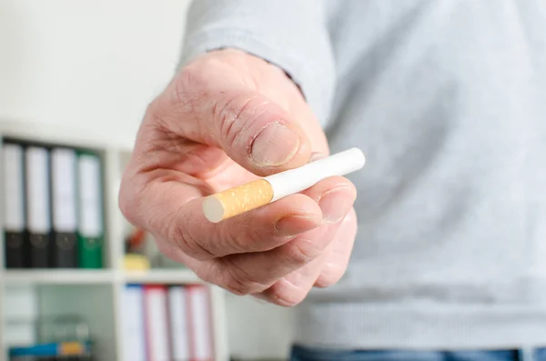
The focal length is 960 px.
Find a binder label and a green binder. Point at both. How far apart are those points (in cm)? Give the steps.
Binder label: at (38, 190), depth ≈ 243.3 cm
Green binder: at (90, 211), depth ≈ 259.4 cm
Difference in the image plane ≈ 11.7 cm
Depth difference = 259.4 - 243.3 = 16.1 cm
Straight-line distance = √(difference in the image plane² + depth difference²) = √(11.7² + 16.1²) = 19.9 cm
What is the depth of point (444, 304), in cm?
120.2
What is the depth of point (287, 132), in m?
0.866
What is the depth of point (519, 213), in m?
1.184
